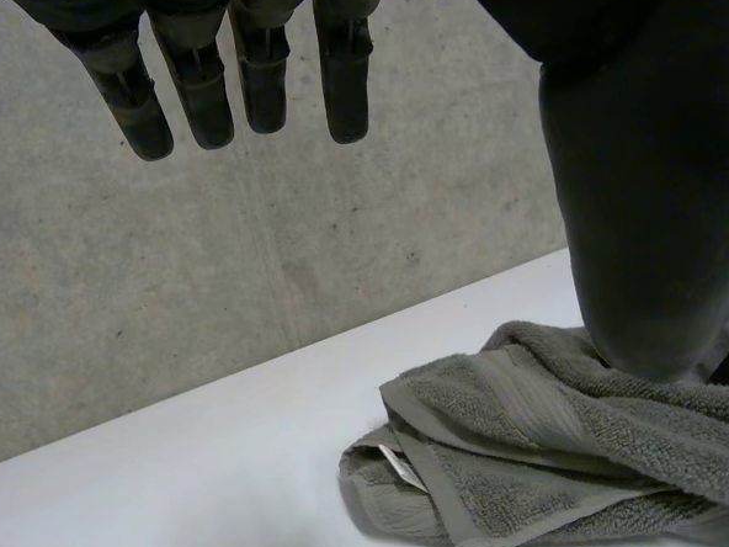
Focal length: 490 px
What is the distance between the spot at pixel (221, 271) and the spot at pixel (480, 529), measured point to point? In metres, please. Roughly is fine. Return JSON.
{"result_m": 0.46}
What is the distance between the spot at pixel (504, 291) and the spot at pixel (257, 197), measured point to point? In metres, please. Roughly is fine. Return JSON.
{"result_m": 0.39}
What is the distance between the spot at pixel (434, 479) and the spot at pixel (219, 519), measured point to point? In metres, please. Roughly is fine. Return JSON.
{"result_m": 0.19}
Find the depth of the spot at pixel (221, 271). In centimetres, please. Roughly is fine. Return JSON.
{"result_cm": 63}
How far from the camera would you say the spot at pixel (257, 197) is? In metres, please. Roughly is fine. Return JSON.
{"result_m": 0.64}
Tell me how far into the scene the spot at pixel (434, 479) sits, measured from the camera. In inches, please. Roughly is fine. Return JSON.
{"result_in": 12}
